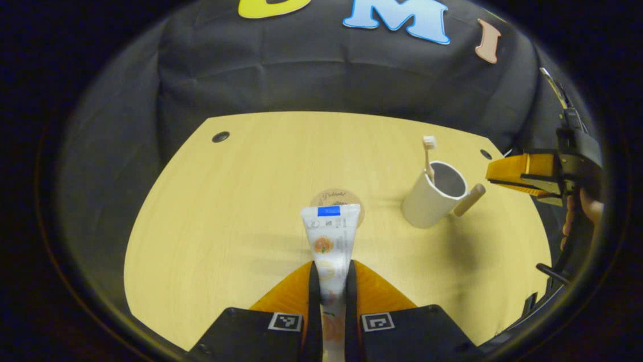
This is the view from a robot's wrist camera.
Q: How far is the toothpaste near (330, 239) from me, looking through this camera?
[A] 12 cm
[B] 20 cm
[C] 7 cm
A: [A]
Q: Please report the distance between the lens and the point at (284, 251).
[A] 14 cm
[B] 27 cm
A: [B]
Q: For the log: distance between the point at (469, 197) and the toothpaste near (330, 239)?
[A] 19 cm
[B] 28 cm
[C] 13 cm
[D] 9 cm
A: [B]
